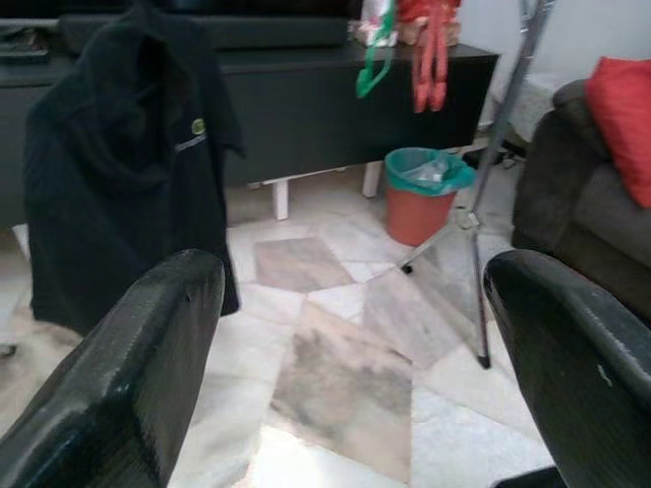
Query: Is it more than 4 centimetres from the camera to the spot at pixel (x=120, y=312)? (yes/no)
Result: Yes
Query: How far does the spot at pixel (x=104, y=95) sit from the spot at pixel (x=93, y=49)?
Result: 4.7 centimetres
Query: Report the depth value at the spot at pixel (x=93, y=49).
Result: 43.2 centimetres
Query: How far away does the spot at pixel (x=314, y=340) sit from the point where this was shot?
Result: 102.6 centimetres
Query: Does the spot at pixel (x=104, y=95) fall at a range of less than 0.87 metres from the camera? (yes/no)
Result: Yes
